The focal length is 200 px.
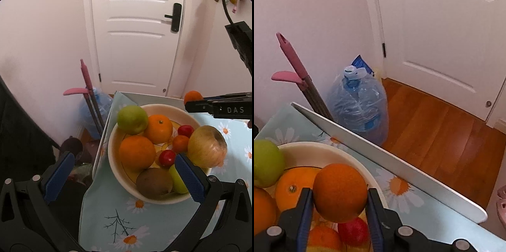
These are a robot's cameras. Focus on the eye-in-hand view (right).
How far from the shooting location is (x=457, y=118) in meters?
1.178

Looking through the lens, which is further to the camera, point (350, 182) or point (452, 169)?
point (452, 169)

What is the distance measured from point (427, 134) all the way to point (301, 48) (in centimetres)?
81.5

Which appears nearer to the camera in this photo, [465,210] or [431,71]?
[465,210]

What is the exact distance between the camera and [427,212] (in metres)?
0.186

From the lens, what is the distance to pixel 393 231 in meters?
0.080

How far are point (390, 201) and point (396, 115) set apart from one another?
1038 mm

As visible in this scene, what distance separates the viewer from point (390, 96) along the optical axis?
131.3 centimetres

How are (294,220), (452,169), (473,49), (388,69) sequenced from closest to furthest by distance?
(294,220) → (473,49) → (452,169) → (388,69)

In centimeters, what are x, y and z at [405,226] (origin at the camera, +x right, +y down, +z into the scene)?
(1.4, 4.6, 8.1)

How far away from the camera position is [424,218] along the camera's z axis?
0.183m

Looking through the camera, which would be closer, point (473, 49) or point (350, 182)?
point (350, 182)

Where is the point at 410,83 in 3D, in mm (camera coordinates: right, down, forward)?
(215, -297, 1322)

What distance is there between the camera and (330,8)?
76.1 centimetres

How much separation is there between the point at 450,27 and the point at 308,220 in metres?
1.017

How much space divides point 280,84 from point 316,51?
9.01 inches

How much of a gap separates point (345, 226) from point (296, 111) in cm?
15.4

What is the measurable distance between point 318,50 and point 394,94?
63.9cm

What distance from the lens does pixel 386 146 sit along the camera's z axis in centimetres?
109.6

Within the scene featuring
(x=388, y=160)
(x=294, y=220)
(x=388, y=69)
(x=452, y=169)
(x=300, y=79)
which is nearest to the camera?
(x=294, y=220)

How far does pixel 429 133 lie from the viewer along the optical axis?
1130 mm

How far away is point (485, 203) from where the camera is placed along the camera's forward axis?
863 millimetres

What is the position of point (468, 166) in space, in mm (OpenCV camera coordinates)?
(509, 207, 996)
